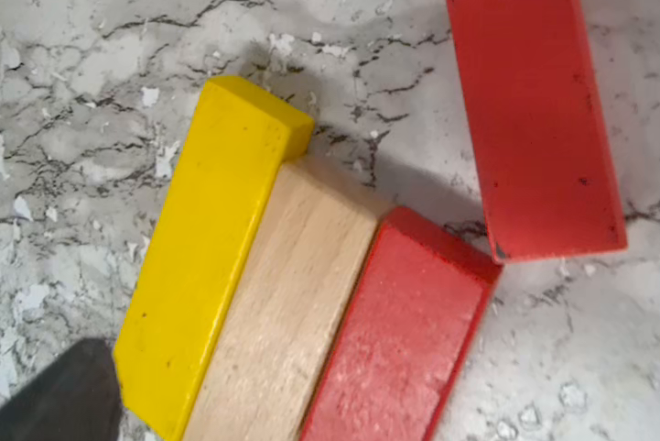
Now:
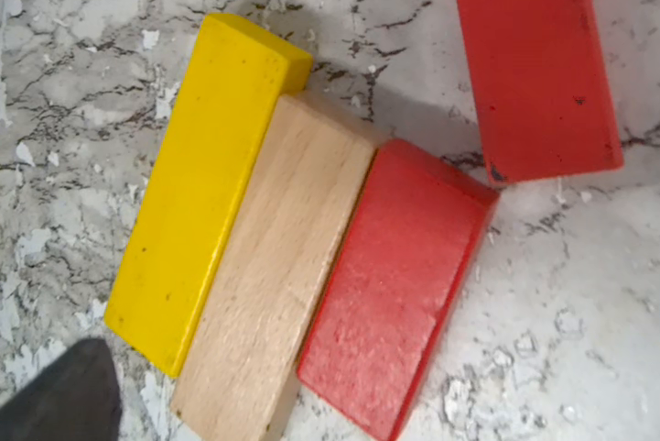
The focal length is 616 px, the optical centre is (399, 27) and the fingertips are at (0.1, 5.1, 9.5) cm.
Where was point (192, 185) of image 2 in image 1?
[192, 251]
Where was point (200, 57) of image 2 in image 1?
[202, 121]
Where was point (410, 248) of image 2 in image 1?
[414, 322]
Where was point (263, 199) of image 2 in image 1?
[264, 267]
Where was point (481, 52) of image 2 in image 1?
[484, 128]
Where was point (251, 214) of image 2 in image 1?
[253, 283]
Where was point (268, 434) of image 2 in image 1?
out of view
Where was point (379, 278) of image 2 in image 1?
[382, 351]
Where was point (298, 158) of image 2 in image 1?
[300, 227]
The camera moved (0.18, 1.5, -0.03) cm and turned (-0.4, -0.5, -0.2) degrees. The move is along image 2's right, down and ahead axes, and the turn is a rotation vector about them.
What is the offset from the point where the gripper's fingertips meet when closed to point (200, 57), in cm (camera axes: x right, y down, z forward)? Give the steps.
Same point in image 1: (202, 121)
Lens distortion: small, but non-square pixels can throw off triangulation
Depth by eye ≈ 16.9 cm
Right of the camera = (x - centre x) × depth / focal length = (200 - 399) × 16.9 / 616 = -5.5 cm
Down from the camera = (y - centre y) × depth / focal length = (57 - 27) × 16.9 / 616 = 0.8 cm
Offset = (right, down, depth) - fingertips = (-5.5, 0.8, 16.9) - (0.1, 5.1, 9.5) = (-5.6, -4.3, 7.4) cm
Between the fingers? no
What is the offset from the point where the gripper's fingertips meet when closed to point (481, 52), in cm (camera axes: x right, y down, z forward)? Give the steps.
Same point in image 1: (484, 128)
Lens distortion: small, but non-square pixels can throw off triangulation
Depth by eye ≈ 14.1 cm
Right of the camera = (x - centre x) × depth / focal length = (481 - 399) × 14.1 / 616 = 1.9 cm
Down from the camera = (y - centre y) × depth / focal length = (52 - 27) × 14.1 / 616 = 0.6 cm
Offset = (right, down, depth) - fingertips = (1.9, 0.6, 14.1) - (0.1, 5.1, 9.5) = (1.8, -4.5, 4.6) cm
Between the fingers? no
